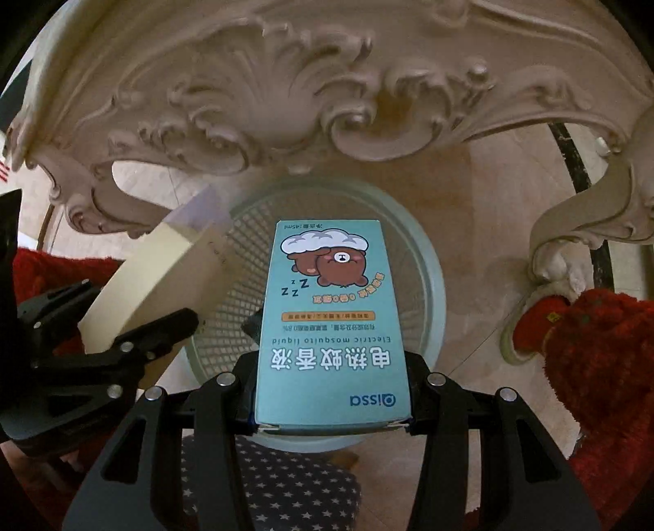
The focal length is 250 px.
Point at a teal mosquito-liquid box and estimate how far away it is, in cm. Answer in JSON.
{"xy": [332, 367], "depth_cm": 7.1}
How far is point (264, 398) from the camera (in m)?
0.065
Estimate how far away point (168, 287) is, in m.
0.109
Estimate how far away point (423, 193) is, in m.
0.441
